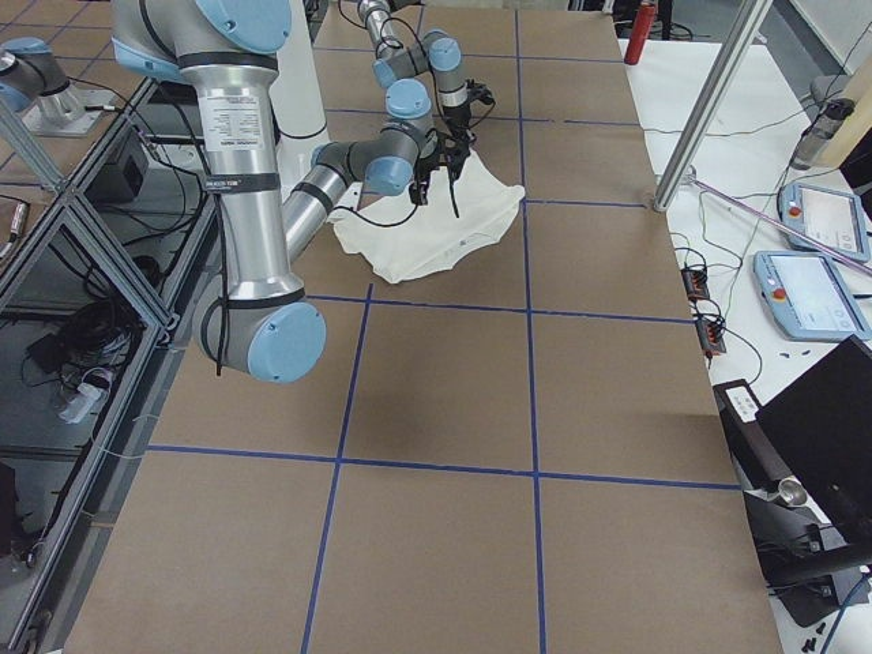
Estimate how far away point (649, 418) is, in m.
1.07
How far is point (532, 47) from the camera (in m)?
1.96
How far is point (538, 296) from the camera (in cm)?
126.0
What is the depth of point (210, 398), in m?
1.10
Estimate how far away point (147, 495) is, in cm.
97.8
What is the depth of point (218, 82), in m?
0.59
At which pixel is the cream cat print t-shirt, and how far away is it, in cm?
(395, 240), 134.7 cm
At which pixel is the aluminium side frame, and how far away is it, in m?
(96, 258), 1.735 m
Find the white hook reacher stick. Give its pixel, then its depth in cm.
(692, 176), 166.7 cm
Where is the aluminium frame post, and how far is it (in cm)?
(748, 22), 102.1 cm
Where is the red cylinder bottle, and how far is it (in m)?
(635, 47), 2.056 m
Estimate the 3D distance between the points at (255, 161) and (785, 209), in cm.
160.0
